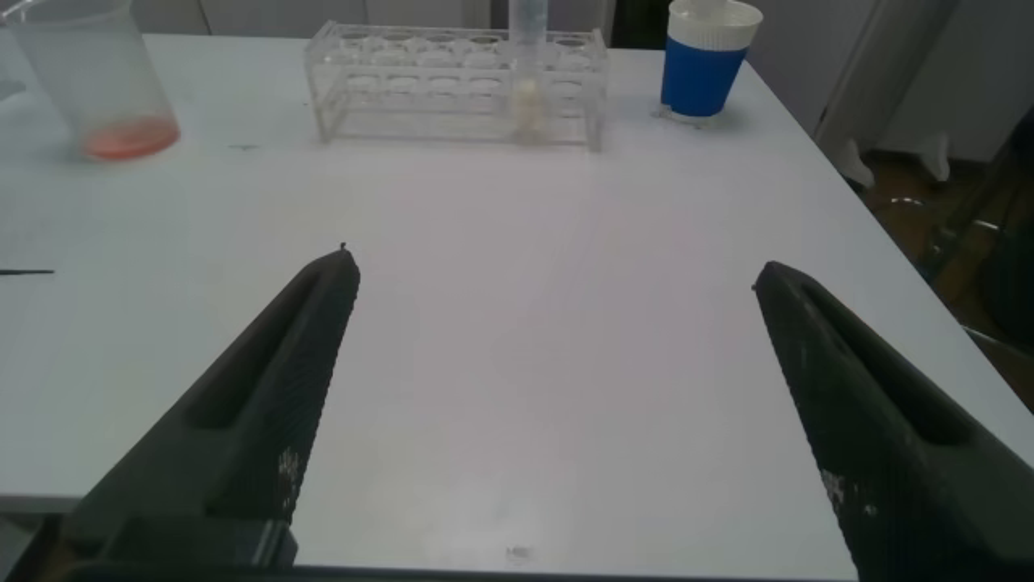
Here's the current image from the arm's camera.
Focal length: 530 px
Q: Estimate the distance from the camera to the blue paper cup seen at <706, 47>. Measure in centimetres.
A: 43.6 cm.
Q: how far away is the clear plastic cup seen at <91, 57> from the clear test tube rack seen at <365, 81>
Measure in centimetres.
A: 19.0 cm.
